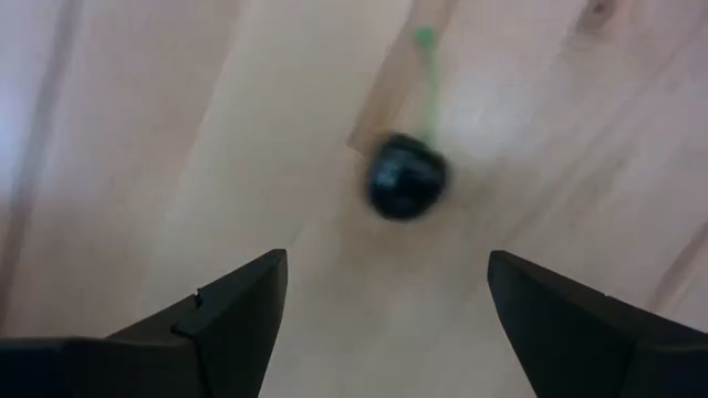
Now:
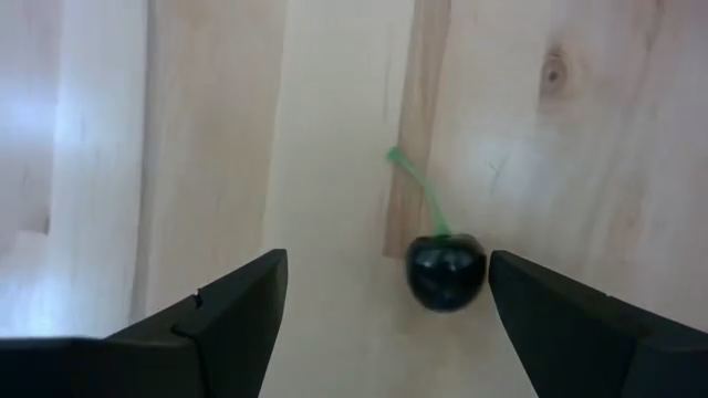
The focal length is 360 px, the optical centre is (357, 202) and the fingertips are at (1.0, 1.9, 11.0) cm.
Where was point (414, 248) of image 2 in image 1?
[383, 143]
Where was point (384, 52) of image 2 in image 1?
out of view
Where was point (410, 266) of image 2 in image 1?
[373, 160]
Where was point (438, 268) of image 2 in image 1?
[400, 172]
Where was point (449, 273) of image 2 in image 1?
[410, 181]
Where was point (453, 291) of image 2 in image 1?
[408, 199]
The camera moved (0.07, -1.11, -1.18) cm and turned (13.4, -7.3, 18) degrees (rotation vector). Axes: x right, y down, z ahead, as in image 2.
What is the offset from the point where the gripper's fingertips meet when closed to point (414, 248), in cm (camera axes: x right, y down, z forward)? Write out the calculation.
Match in image 1: (383, 143)
Lens distortion: small
With the camera's turn undone = (383, 143) rotated by (-13.4, 7.3, -18) degrees = (422, 214)
Disparity in y = 214 − 248 = -34 px
Pixels from centre = 214 − 202 = 12 px
Depth = (focal length × move down − pixels from centre × move ahead) / disparity = (360 × (-1.11) − 12 × (-1.18)) / (-34) = (-399.6 − (-14.16)) / (-34) = -385.44 / (-34) = 11.3 cm
Right of the camera = (x − centre x) × depth / focal length = (414 − 357) × 11.3 / 360 = 1.8 cm
Down from the camera = (y − centre y) × depth / focal length = (248 − 202) × 11.3 / 360 = 1.4 cm
From the fingertips = (right, down, depth) − fingertips = (1.8, 1.4, 11.3) − (1.0, 1.9, 11.0) = (0.8, -0.5, 0.3) cm
Between the fingers? maybe
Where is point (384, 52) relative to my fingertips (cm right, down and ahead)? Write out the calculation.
Match in image 1: out of view, so can't triangulate
Depth by eye ≈ 12.3 cm
Right of the camera = (x − centre x) × depth / focal length = (384 − 357) × 12.3 / 360 = 0.9 cm
Down from the camera = (y − centre y) × depth / focal length = (52 − 202) × 12.3 / 360 = -5.1 cm
From the fingertips = (right, down, depth) − fingertips = (0.9, -5.1, 12.3) − (1.0, 1.9, 11.0) = (-0.1, -7.0, 1.3) cm
Between the fingers? no
